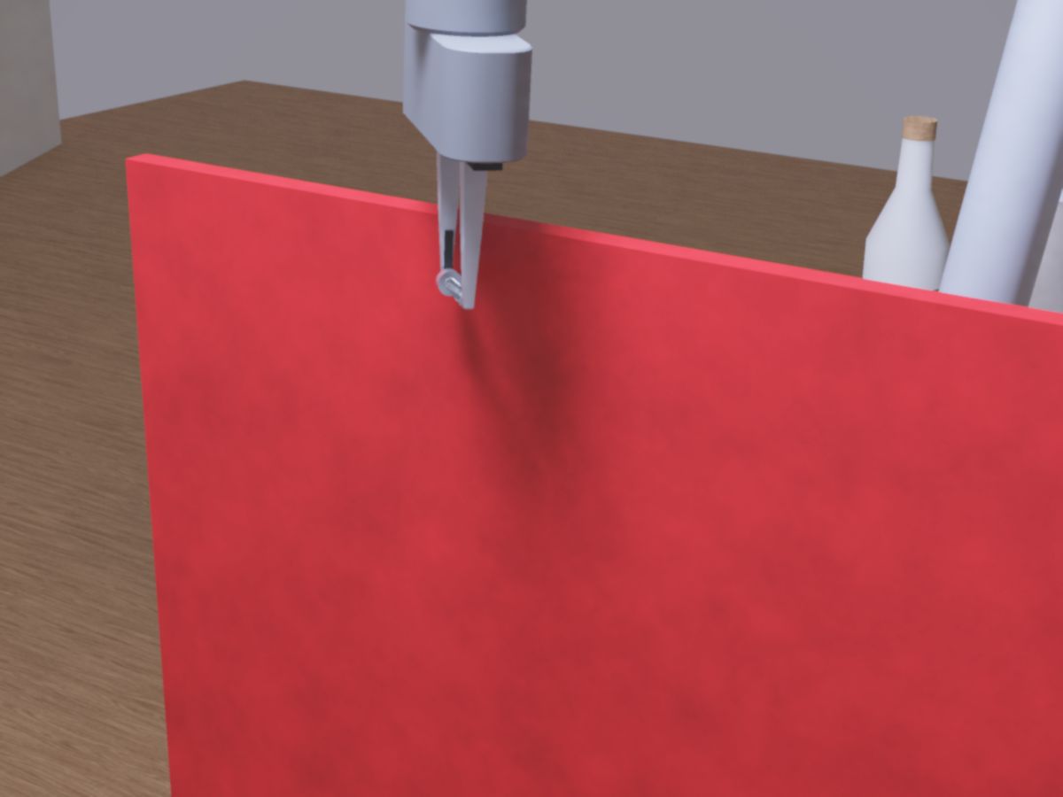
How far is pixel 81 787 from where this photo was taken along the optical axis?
2350 millimetres

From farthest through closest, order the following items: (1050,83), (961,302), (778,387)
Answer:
(1050,83), (778,387), (961,302)

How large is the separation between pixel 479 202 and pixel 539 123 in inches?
235.01

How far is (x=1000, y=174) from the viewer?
39.66 inches

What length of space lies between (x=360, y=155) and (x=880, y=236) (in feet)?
15.86

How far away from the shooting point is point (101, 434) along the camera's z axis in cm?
358.1

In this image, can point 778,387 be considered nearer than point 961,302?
No

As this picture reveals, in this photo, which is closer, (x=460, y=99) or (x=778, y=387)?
(x=460, y=99)

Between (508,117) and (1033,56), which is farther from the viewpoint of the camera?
(1033,56)

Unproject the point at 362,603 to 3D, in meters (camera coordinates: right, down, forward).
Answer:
(-0.117, 0.142, 1.139)

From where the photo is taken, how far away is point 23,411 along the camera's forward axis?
12.136 feet

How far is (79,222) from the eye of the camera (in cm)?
521.1

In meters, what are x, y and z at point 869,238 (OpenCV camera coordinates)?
(0.313, -0.148, 1.522)

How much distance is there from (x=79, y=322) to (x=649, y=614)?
3521mm

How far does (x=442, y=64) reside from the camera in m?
0.86

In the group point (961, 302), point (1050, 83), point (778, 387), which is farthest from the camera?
point (1050, 83)

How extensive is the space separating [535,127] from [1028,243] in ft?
18.99

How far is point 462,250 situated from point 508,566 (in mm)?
235

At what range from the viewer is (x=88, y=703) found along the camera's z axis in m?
2.56

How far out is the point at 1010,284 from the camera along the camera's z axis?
3.358ft

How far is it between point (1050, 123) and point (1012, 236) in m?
0.07

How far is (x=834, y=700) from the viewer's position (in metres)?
0.96

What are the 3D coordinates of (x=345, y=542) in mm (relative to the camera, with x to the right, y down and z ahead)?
(-128, 99, 1130)
